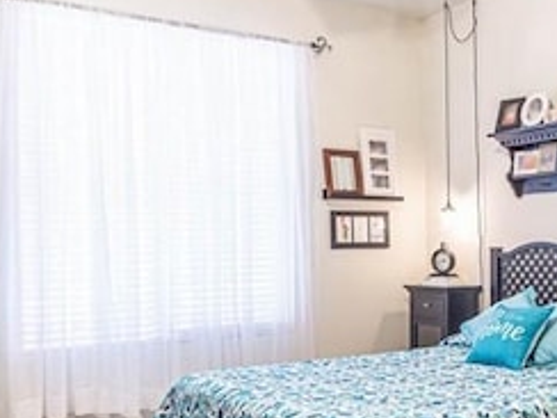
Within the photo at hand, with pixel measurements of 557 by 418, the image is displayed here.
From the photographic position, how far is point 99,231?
175 inches

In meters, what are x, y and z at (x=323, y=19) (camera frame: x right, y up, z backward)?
(0.30, 1.20, -5.28)

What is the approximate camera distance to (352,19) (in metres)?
5.39

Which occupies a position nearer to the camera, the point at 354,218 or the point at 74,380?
the point at 74,380

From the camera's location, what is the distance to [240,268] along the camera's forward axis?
482cm

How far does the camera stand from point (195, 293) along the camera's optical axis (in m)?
4.69

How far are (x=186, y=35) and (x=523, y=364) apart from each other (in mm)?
2647

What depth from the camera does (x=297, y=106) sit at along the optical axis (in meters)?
5.07

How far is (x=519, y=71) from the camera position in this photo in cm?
484

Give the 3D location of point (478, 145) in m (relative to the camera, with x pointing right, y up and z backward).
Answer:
(1.30, 0.42, -5.15)

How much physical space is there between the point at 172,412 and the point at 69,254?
45.9 inches

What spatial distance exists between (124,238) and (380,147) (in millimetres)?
1828

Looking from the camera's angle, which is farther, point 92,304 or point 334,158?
point 334,158

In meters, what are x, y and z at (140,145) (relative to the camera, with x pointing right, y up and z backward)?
(-0.73, 0.34, -4.61)

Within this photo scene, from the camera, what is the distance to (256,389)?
10.7 ft

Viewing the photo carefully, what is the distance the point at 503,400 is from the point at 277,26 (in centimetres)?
300

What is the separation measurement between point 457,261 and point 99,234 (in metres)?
2.30

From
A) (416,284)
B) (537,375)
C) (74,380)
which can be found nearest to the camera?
(537,375)

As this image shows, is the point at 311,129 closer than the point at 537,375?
No

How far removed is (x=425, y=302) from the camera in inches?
196

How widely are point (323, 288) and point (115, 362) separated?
1.38 metres

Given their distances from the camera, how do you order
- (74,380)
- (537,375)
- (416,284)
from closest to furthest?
(537,375)
(74,380)
(416,284)

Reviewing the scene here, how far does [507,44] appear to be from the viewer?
493 cm
